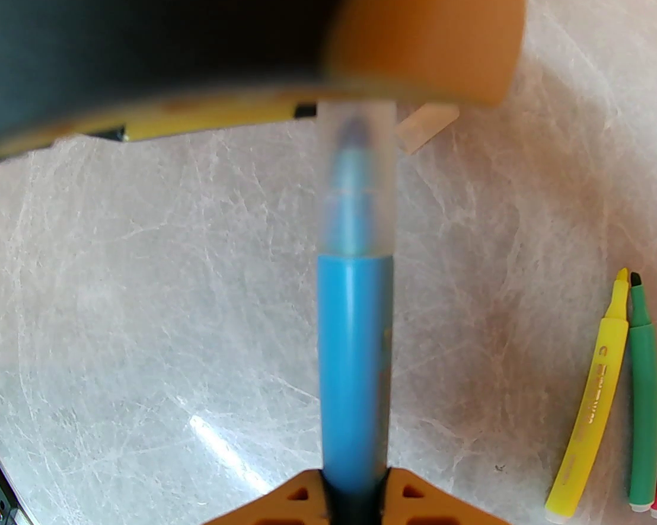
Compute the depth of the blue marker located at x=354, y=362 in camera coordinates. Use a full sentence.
Looking through the camera, the blue marker located at x=354, y=362 is about 70 mm away.
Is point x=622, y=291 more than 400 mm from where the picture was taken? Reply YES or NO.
NO.
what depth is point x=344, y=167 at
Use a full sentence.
Point x=344, y=167 is at a depth of 69 mm.
